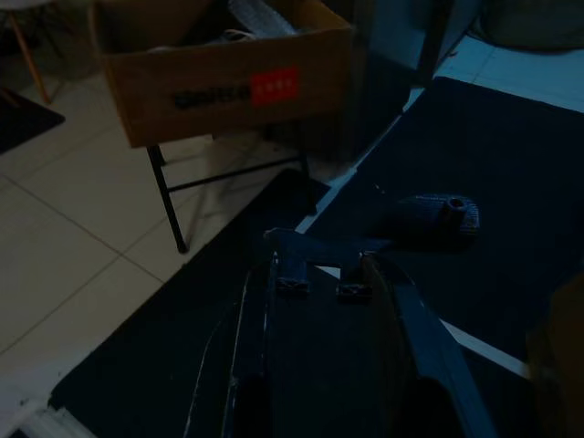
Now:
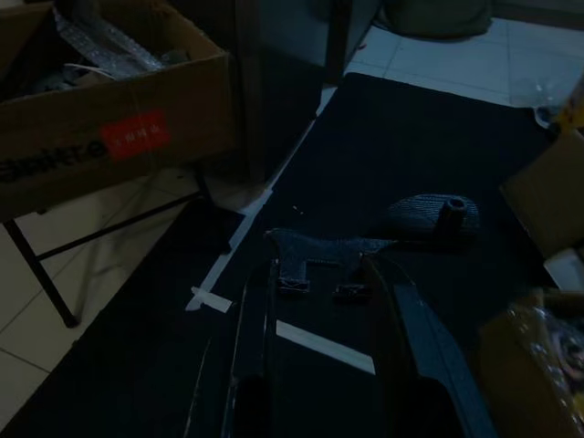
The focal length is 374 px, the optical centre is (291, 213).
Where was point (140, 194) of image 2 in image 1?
[241, 160]
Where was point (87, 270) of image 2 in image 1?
[195, 213]
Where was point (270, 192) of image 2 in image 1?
[355, 170]
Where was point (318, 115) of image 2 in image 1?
[404, 111]
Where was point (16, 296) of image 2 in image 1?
[141, 224]
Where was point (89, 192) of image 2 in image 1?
[230, 128]
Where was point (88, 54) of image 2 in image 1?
[247, 22]
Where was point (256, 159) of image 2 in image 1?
[348, 138]
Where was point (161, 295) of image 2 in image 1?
[255, 240]
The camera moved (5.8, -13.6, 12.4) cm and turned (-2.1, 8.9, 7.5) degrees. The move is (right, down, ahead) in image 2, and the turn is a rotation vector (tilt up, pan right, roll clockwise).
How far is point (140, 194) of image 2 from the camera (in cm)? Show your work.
Match in image 1: (241, 160)
Lens distortion: small
Without the rotation = (241, 160) rotated by (2.1, -8.9, -7.5) degrees = (172, 155)
Shift in y = 155 − 194 = -39 px
Pixels from centre = 155 − 213 = -58 px
Depth = (focal length × move down − pixels from centre × move ahead) ÷ shift = (374 × (-13.6) − (-58) × 12.4) ÷ (-39) = (-5086.4 − (-719.2)) ÷ (-39) = -4367.2 ÷ (-39) = 112.0 cm
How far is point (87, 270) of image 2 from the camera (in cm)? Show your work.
Match in image 1: (195, 213)
Lens distortion: small
Without the rotation = (195, 213) rotated by (2.1, -8.9, -7.5) degrees = (130, 216)
Shift in y = 216 − 270 = -54 px
Pixels from centre = 216 − 213 = 3 px
Depth = (focal length × move down − pixels from centre × move ahead) ÷ shift = (374 × (-13.6) − 3 × 12.4) ÷ (-54) = (-5086.4 − 37.2) ÷ (-54) = -5123.6 ÷ (-54) = 94.9 cm
